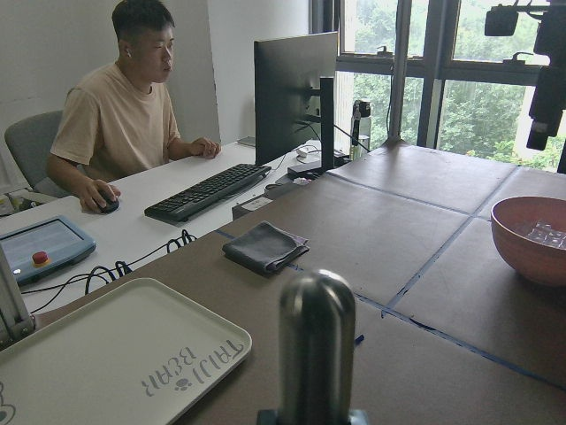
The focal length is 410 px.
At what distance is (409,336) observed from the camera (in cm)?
57.4

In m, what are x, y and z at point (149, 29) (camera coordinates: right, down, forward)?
(-0.458, -0.630, 1.399)

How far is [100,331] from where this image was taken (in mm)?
594

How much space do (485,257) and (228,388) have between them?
52.0 cm

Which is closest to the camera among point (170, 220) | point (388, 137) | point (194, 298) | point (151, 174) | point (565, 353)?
point (565, 353)

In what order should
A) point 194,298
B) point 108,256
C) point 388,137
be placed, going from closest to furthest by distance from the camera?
point 194,298 < point 108,256 < point 388,137

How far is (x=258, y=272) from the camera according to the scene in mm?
721

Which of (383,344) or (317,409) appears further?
(383,344)

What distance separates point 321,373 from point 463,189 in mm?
1017

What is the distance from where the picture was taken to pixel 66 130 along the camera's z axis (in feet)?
4.537

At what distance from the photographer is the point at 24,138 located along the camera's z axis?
1721mm

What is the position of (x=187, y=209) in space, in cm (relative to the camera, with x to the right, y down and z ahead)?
(-26.6, -1.5, 114.4)

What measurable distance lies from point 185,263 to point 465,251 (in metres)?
0.520

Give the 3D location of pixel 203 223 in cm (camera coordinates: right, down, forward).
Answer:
(-21.7, 2.4, 112.0)

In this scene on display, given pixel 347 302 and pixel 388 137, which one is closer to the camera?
pixel 347 302

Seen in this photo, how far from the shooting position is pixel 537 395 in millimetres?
483

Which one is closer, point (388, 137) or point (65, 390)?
point (65, 390)

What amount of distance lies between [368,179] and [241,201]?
1.260ft

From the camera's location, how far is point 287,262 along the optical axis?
744 mm

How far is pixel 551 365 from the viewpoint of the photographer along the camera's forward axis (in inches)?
20.59

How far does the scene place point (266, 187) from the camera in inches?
49.47

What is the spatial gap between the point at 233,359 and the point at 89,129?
1.153m

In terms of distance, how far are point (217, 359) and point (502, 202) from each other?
1.845 ft
